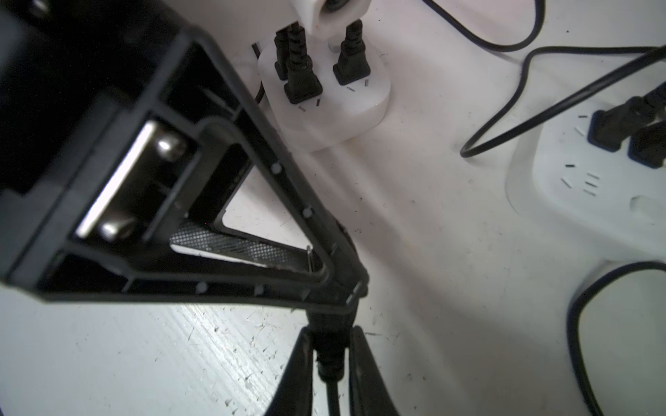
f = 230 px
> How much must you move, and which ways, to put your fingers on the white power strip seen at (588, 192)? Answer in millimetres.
Right 166 mm; up 27 mm; forward 78 mm
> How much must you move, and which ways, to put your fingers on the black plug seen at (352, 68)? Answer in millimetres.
Right 14 mm; up 96 mm; forward 139 mm
